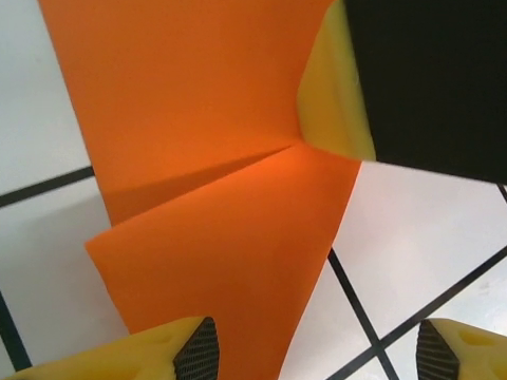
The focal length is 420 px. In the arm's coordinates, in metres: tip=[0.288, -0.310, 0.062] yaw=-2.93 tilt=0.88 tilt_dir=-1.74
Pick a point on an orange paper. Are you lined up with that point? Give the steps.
Orange paper: pixel (235, 250)
Where the gripper would land if lowered vertically: (251, 335)
Error right in the image ≈ -0.007 m
Error up in the image ≈ 0.028 m
Image right, in the arm's axes = (cos(yaw), sin(yaw)) = (cos(-2.93), sin(-2.93)) = (-0.978, -0.210)
Image up, in the arm's axes = (-sin(yaw), cos(yaw)) = (0.210, -0.978)
Move = error right × image right + error up × image up = -0.007 × (-0.978, -0.210) + 0.028 × (0.210, -0.978) = (0.013, -0.026) m
New position = tip + move = (0.288, -0.310) + (0.013, -0.026) = (0.301, -0.336) m
Distance to move = √(0.013² + (-0.026)²) = 0.029 m
Lined up (within 0.02 m)? 0.029 ≥ 0.02, so no
